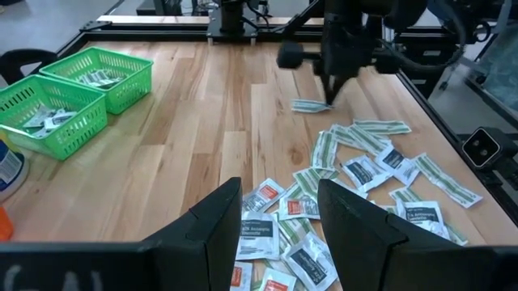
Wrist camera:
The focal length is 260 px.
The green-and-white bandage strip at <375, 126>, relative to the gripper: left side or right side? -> right
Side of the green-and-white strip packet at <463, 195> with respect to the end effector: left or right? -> right
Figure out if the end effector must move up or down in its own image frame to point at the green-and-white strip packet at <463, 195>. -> down
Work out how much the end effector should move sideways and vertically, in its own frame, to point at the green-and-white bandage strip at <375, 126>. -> right: 0.182 metres, down: 0.061 metres
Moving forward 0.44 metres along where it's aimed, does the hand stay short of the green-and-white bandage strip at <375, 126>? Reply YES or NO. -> NO
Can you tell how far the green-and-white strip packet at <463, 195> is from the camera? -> 0.345 metres
